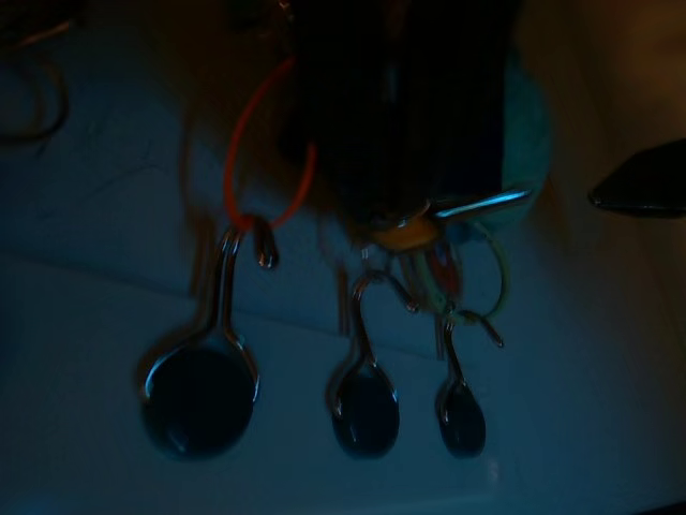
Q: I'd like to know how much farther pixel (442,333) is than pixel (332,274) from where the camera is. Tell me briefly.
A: It's 4.5 cm deeper.
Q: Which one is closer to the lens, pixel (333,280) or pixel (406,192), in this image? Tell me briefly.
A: pixel (406,192)
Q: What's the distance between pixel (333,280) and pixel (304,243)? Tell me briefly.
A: About 1.3 cm.
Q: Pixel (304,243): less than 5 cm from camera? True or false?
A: false
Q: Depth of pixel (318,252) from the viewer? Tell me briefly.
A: Roughly 11.5 cm.
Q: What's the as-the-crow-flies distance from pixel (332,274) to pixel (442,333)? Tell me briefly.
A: It's about 6.5 cm.
